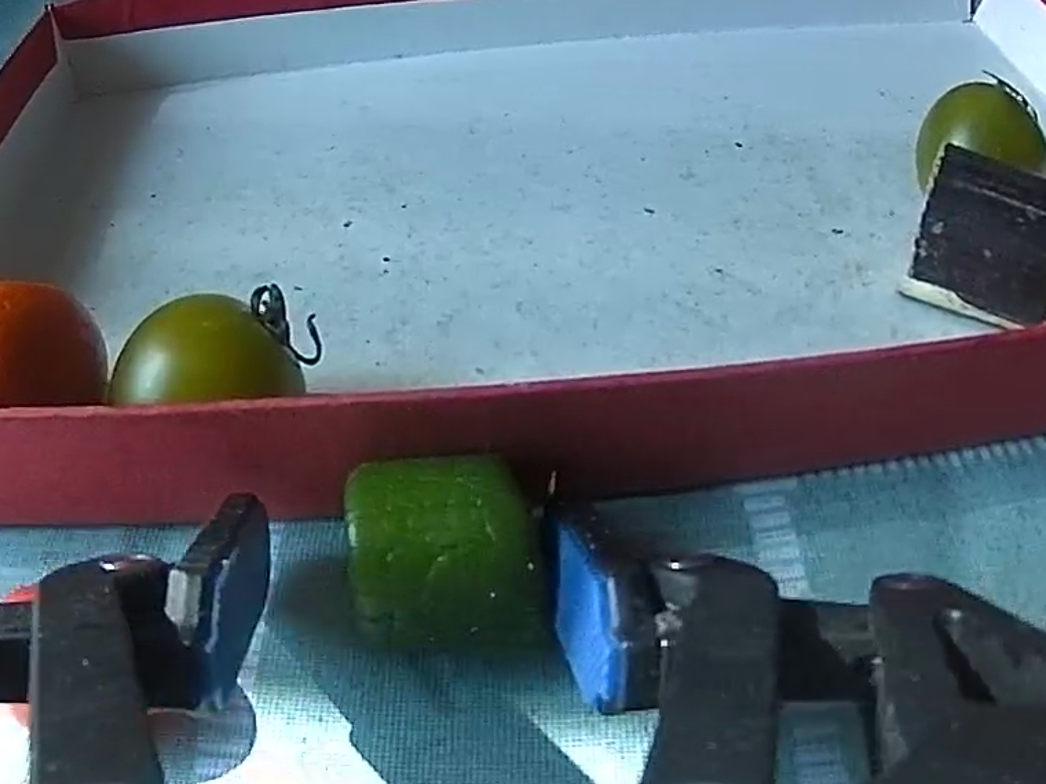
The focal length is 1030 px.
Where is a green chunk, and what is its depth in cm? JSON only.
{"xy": [446, 571], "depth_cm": 14.4}
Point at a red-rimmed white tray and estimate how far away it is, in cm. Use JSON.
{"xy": [584, 205], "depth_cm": 25.1}
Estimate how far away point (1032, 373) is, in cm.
15.8
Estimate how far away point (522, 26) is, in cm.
32.0
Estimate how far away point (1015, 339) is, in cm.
15.2
